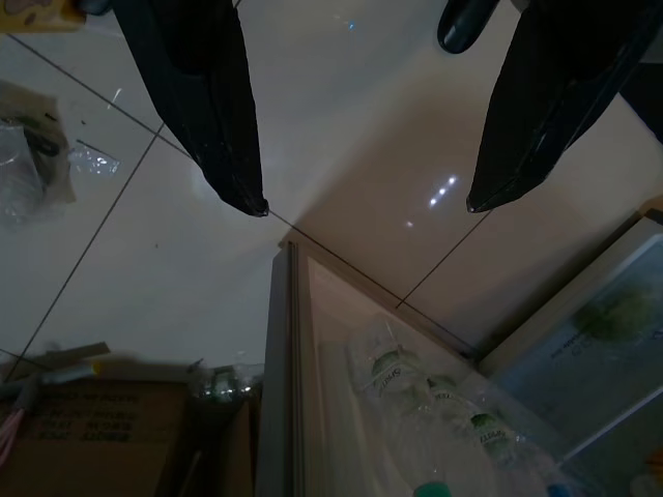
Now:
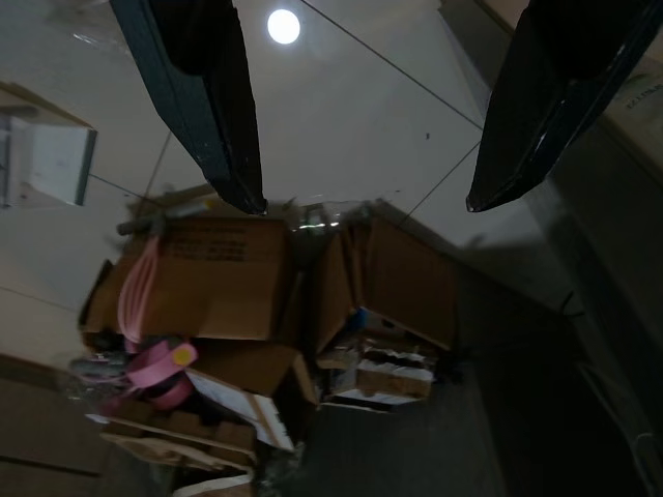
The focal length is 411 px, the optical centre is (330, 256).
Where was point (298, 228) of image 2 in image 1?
[203, 394]
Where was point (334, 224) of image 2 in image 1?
[244, 389]
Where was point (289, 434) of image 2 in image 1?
out of view
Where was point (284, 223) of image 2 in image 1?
[187, 387]
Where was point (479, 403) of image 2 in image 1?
out of view
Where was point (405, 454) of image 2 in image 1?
out of view
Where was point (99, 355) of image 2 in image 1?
out of view
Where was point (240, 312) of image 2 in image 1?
out of view
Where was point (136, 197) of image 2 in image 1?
[9, 356]
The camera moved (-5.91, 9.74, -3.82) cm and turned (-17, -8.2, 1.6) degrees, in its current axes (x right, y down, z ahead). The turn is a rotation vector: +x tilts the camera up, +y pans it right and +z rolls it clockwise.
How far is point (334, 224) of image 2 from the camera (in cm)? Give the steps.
Match in image 1: (244, 389)
Lens distortion: small
Without the rotation = (244, 389) rotated by (17, 8.2, -1.6) degrees = (309, 263)
Disparity in y = 263 - 224 = 39 px
Pixels from centre = 263 - 256 = 7 px
Depth = (focal length * move down - pixels from centre * move ahead) / disparity = (411 * 9.74 - 7 * (-3.82)) / 39 = (4003.14 - (-26.74)) / 39 = 4029.88 / 39 = 103.3 cm
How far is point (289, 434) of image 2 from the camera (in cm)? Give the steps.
Match in image 1: out of view, so can't triangulate
Estimated depth ~ 84.7 cm
